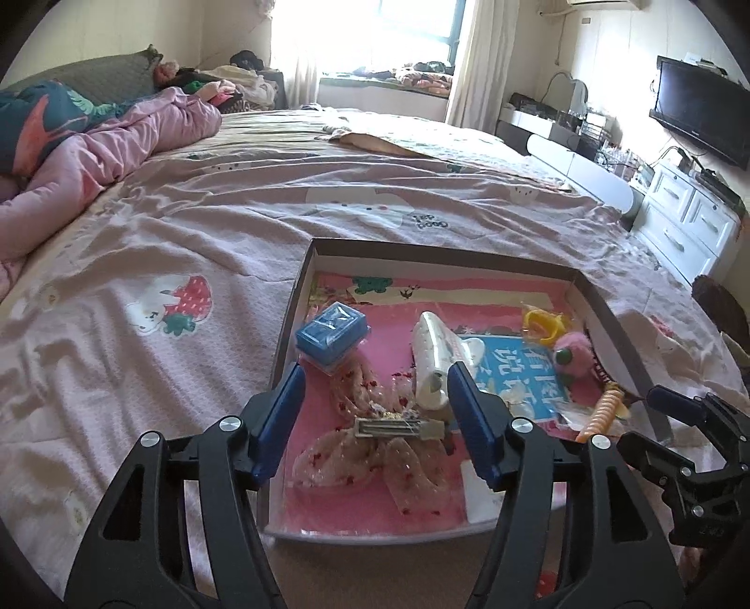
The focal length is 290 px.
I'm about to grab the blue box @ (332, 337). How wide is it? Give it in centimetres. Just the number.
4.5
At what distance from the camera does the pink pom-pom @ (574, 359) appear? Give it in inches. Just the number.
7.3
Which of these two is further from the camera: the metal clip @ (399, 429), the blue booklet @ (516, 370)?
blue booklet
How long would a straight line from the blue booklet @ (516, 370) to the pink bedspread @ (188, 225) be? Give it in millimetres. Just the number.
392
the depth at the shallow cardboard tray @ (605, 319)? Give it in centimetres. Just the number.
23.1
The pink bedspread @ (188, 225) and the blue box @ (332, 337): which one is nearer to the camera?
blue box
